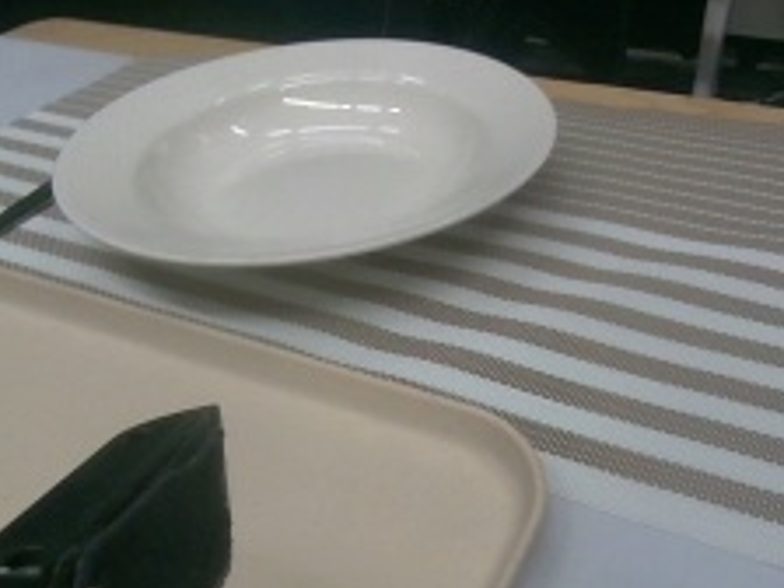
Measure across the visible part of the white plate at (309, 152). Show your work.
True size ≈ 20.4 cm
Edge pixels: (58, 190), (549, 115)
Apparent size = √((549 - 58)² + (190 - 115)²) = 497 px
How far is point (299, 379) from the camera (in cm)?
25.1
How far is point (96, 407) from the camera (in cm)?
25.4
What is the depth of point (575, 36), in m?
1.80
